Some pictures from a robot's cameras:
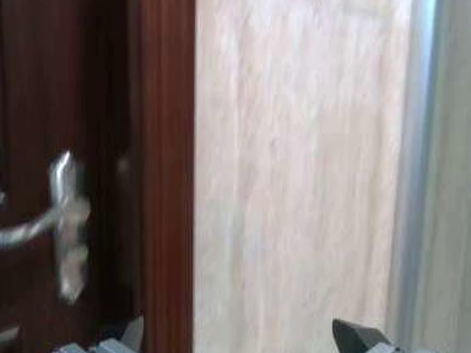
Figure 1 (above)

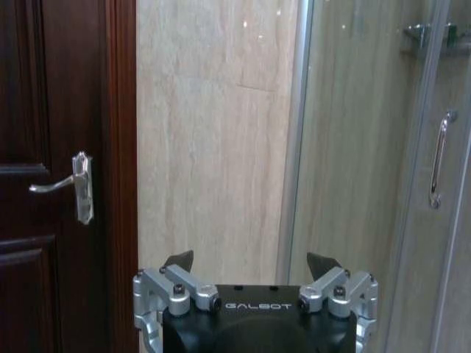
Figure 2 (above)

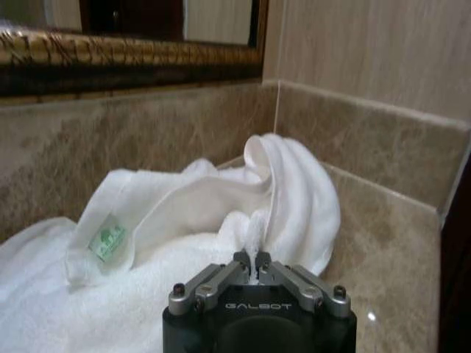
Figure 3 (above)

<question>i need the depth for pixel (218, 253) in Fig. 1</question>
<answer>55.1 centimeters</answer>
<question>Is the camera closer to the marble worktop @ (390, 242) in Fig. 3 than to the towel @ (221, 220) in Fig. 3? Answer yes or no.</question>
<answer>no</answer>
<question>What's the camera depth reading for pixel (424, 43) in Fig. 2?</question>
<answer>52.6 centimeters</answer>
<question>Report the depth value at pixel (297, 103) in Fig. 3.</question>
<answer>55.4 centimeters</answer>
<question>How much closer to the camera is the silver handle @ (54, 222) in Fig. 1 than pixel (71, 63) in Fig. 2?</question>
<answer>13.0 centimeters</answer>
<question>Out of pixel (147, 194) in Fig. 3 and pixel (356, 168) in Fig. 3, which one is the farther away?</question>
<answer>pixel (356, 168) in Fig. 3</answer>
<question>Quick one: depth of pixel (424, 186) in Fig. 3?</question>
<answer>42.9 centimeters</answer>
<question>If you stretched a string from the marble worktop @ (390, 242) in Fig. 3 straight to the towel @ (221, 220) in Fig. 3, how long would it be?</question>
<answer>26.4 centimeters</answer>
